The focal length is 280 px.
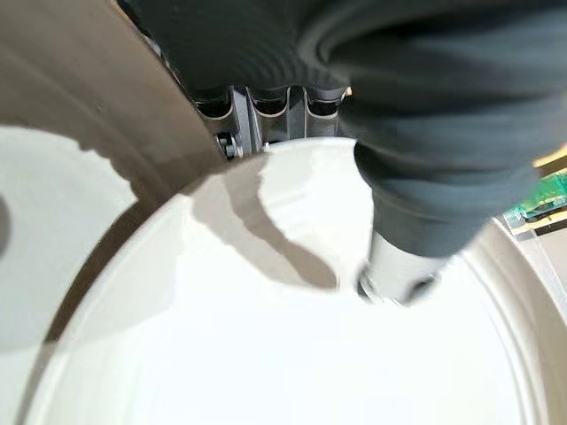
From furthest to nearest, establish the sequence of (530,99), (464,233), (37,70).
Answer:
1. (37,70)
2. (464,233)
3. (530,99)

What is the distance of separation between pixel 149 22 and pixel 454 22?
0.061 m

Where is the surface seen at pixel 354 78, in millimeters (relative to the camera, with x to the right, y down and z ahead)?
(12, -29, 53)

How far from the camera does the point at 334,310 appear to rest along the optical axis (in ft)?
0.429

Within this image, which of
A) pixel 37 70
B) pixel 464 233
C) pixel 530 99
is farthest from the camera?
pixel 37 70

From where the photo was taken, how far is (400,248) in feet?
0.242

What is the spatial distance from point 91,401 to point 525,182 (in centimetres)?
12.7

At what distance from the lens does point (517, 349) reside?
14.0 cm

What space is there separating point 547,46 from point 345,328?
0.382 ft

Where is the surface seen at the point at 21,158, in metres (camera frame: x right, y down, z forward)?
(-0.100, -0.026, 0.102)

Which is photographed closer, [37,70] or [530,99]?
[530,99]

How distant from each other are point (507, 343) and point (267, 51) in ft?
0.564

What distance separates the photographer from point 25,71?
9.8 centimetres

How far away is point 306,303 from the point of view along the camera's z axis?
0.424 feet

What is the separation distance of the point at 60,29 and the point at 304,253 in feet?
0.425

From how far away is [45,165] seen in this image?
107mm

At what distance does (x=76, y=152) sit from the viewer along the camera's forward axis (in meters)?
0.115

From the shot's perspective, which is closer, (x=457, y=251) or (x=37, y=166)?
(x=457, y=251)

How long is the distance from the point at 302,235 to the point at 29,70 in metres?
0.124

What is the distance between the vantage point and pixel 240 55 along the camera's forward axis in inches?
2.78

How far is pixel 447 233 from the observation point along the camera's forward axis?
6.3 cm

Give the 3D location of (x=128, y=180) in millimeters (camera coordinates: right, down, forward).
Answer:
(-76, -22, 130)
